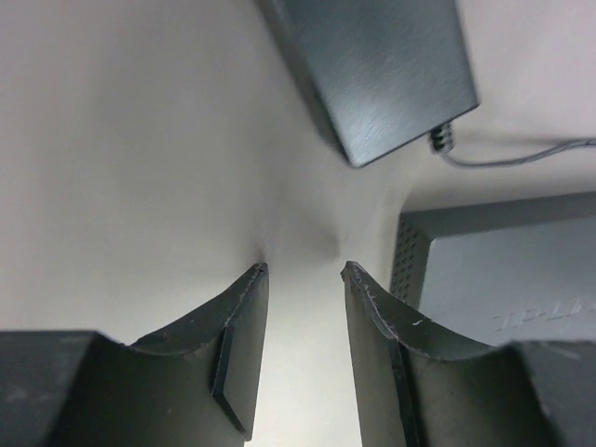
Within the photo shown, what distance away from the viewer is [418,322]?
0.278 ft

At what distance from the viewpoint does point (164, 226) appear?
134 millimetres

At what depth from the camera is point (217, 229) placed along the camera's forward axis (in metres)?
0.139

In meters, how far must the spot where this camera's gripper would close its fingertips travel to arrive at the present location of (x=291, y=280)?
0.012

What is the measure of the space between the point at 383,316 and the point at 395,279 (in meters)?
0.082

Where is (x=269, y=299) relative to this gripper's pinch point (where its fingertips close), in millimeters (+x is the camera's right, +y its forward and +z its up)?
(-16, 11, -14)

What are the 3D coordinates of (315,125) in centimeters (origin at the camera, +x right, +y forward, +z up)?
(0.4, 13.1, 3.6)

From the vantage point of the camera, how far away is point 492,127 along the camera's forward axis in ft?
0.490

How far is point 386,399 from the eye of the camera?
0.070m

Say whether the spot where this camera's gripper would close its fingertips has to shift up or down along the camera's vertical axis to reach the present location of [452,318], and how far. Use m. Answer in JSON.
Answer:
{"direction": "down", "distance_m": 0.022}

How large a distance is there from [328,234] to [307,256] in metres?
0.013

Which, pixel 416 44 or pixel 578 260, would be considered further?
pixel 578 260

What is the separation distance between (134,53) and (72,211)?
57 mm

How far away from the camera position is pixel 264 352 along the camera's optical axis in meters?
0.173

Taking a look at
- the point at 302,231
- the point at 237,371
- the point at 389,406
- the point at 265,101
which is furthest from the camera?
the point at 302,231

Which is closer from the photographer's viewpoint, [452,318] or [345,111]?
[345,111]

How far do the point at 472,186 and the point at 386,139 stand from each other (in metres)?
0.074

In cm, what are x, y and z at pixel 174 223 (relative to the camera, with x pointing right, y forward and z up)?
(-4.7, 13.4, 0.0)

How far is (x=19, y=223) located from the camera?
0.121 m

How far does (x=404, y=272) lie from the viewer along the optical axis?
6.22 inches

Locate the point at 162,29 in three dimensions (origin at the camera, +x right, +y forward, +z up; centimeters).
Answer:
(-4.2, 10.7, 5.8)

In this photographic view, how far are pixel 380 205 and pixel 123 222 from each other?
100 mm

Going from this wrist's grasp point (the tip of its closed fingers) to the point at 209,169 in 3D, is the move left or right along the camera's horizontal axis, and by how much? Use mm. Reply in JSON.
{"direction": "left", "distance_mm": 34}

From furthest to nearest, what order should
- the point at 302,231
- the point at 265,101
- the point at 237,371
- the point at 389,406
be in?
1. the point at 302,231
2. the point at 265,101
3. the point at 237,371
4. the point at 389,406

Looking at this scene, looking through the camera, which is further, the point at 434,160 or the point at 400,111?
the point at 434,160

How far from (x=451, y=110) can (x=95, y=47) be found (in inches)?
4.18

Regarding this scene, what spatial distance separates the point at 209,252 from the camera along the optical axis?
0.143 m
